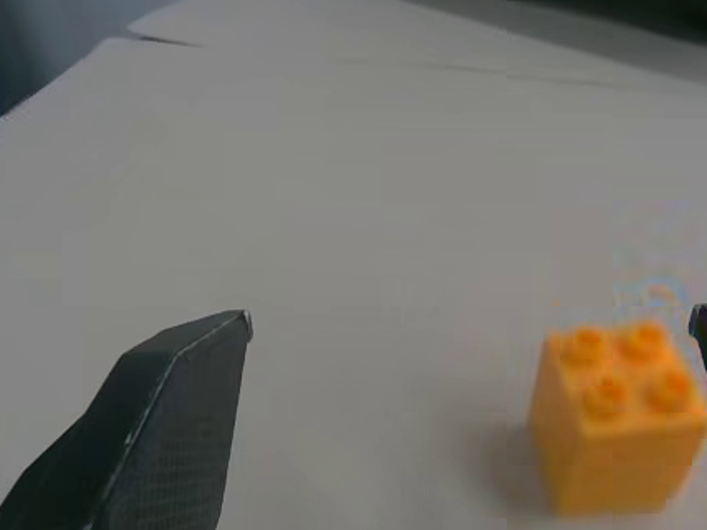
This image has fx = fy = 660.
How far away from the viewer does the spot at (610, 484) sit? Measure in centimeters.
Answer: 13.7 cm
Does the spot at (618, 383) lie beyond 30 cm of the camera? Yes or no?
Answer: no
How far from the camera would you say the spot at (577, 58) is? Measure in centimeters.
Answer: 35.8 cm
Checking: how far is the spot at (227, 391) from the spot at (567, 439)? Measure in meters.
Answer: 0.082 m
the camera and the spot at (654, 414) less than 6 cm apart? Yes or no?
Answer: no
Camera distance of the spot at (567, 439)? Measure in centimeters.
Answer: 13.7 cm
